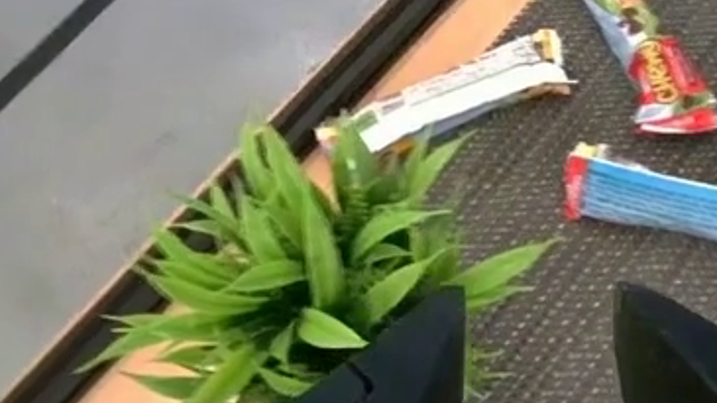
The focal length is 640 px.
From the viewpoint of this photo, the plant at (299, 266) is 18.0 cm away.
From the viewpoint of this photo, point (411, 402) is 6.6 cm away.
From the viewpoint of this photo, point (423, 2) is 35.9 cm away.
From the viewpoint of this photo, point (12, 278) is 138.0 cm away.
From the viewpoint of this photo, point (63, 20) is 161.3 cm away.
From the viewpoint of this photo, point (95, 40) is 156.5 cm away.
